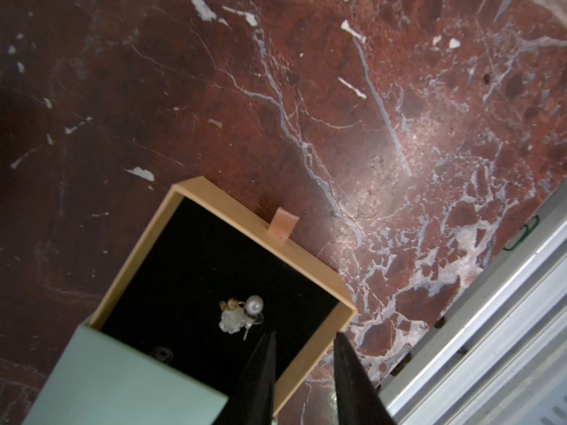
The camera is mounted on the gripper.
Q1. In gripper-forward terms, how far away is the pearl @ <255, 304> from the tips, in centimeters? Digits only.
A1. 1.7

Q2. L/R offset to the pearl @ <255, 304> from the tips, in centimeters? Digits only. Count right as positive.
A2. -2.3

